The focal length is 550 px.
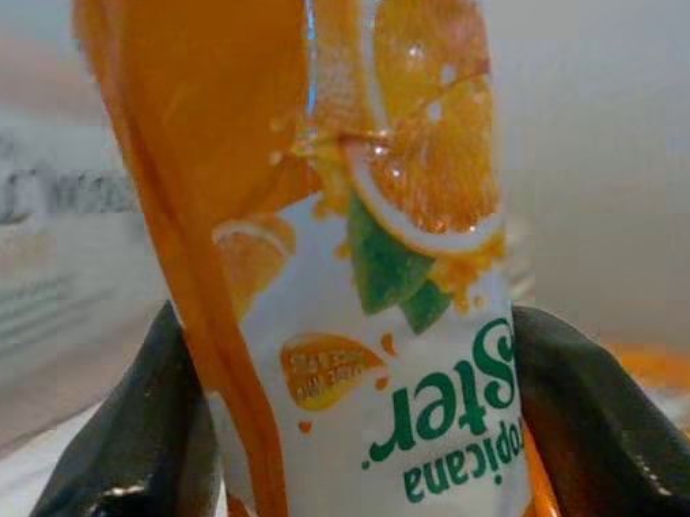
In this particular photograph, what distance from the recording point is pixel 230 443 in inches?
2.53

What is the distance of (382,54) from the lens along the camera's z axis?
64 millimetres

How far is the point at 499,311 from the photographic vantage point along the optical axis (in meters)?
0.07

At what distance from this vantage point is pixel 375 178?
0.206ft

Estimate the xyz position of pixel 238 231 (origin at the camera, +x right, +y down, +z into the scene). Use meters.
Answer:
(-0.012, -0.003, 0.060)

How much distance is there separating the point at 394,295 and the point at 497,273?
15 mm

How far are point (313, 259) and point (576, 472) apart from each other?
4.1cm

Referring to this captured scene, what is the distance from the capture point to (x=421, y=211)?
65 mm

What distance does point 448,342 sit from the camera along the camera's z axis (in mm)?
65

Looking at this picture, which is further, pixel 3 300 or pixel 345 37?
pixel 3 300

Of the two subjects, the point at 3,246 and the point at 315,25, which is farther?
the point at 3,246

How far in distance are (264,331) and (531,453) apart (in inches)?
1.59

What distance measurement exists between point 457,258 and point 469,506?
3.0 cm

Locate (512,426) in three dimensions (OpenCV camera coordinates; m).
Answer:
(0.021, 0.021, 0.069)

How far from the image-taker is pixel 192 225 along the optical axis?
0.06m

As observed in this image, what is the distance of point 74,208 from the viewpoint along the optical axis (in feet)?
2.42

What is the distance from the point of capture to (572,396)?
70 mm

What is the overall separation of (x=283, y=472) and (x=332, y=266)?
0.080 ft

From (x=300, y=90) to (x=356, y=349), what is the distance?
29 millimetres

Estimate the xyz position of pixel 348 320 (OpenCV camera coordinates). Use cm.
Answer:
(0.0, 0.7, 6.2)

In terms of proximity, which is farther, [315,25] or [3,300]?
[3,300]
